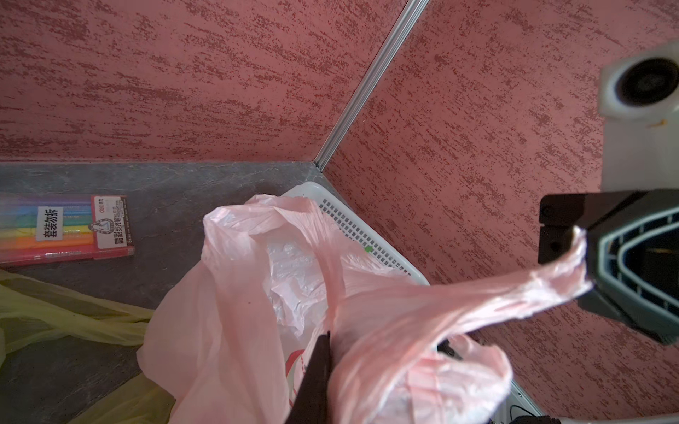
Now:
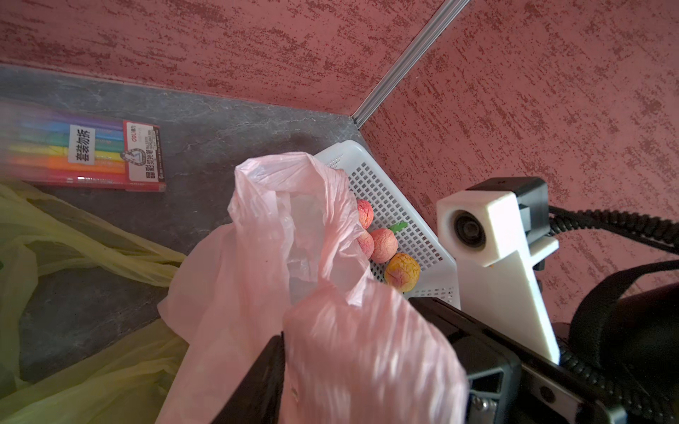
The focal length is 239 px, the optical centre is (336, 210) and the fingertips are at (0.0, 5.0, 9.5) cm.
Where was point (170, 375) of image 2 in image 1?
out of view
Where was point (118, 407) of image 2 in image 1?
out of view
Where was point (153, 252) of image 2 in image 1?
[124, 312]
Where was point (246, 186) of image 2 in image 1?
[217, 232]
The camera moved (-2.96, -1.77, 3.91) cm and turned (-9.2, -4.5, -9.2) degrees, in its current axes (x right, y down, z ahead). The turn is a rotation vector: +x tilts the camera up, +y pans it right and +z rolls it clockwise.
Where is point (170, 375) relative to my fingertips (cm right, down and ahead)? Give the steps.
Match in image 1: out of view, so can't triangulate
Depth ~ 22.2 cm
Right of the camera ~ -15.5 cm
Down from the camera ~ 14.4 cm
Offset = (right, down, depth) - fingertips = (-15.5, 14.4, 22.2) - (0.0, 5.0, 9.5) = (-15.5, 9.4, 12.7) cm
Between the fingers? no
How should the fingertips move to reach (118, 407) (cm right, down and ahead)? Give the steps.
Match in image 1: out of view, so can't triangulate
Depth ~ 19.4 cm
Right of the camera ~ -17.8 cm
Down from the camera ~ 15.0 cm
Offset = (right, down, depth) - fingertips = (-17.8, 15.0, 19.4) - (0.0, 5.0, 9.5) = (-17.8, 10.0, 9.9) cm
Between the fingers? no
